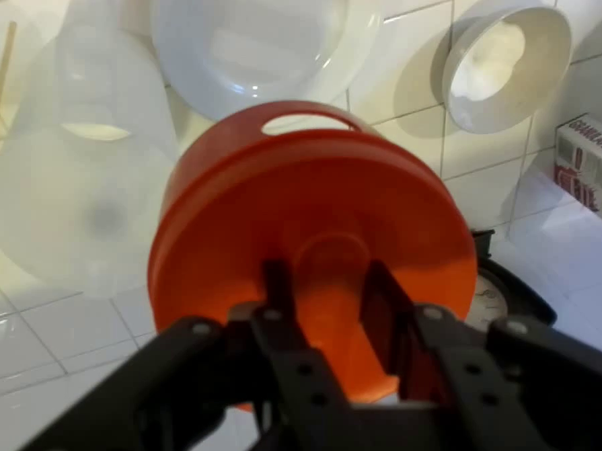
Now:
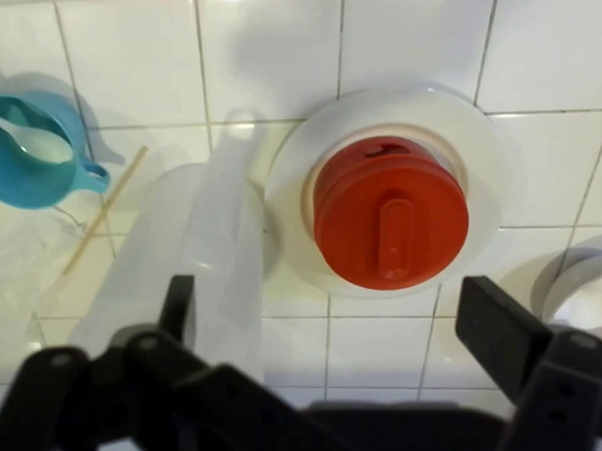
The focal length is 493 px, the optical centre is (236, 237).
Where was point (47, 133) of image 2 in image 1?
out of view
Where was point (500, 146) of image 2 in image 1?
out of view
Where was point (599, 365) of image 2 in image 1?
on the gripper
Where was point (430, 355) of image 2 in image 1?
hidden
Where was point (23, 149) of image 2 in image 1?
out of view
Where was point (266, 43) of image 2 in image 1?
out of view
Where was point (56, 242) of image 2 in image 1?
out of view
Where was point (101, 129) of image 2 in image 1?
out of view
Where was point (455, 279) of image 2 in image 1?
[359, 88]
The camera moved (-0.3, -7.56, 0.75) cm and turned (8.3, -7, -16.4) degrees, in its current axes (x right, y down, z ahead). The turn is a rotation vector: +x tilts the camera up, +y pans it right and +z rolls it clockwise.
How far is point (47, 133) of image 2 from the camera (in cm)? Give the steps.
Same point in image 1: out of view, so can't triangulate
Depth by eye: about 42.9 cm
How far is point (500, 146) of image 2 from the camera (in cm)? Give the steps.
Same point in image 1: out of view, so can't triangulate
Depth by eye: about 41.7 cm
